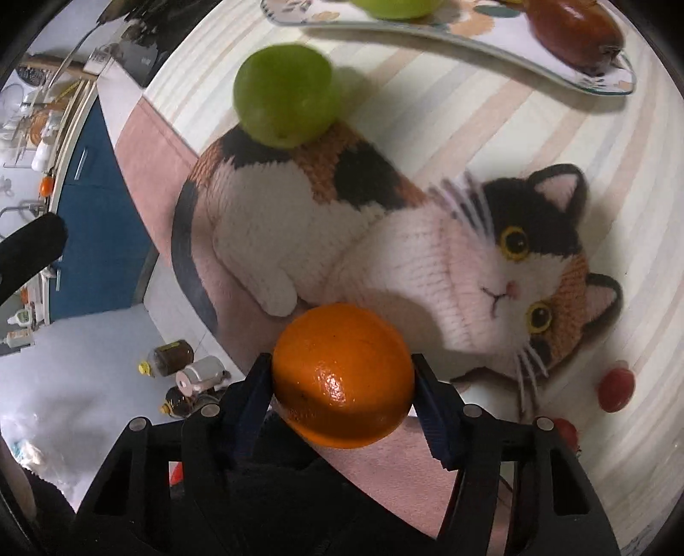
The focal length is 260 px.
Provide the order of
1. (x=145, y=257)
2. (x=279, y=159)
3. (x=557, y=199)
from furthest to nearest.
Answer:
(x=145, y=257) > (x=279, y=159) > (x=557, y=199)

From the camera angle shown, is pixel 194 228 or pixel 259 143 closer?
pixel 259 143

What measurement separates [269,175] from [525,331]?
0.16m

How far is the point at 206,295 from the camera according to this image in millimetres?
166

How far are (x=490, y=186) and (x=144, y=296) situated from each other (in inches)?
74.96

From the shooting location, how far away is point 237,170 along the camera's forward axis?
0.15 m

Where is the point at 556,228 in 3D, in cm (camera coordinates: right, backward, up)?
(10.7, -9.5, 3.1)

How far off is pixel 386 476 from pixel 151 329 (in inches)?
69.97

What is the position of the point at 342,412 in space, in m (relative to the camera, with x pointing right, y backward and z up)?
(0.001, -0.088, -0.044)

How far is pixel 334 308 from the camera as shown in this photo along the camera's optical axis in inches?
4.23

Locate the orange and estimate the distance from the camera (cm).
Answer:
(342, 377), 8.9 cm

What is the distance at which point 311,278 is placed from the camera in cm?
13.9

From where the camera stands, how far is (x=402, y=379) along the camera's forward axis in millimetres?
94

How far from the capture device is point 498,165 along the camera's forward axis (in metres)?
0.10

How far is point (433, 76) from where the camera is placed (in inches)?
4.12

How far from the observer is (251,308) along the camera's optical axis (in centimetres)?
15.4

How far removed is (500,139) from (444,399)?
0.408 feet

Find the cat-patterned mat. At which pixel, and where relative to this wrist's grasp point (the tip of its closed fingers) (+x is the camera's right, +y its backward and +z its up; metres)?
[384,239], offset (0.020, 0.004, 0.061)

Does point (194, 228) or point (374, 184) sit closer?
point (374, 184)
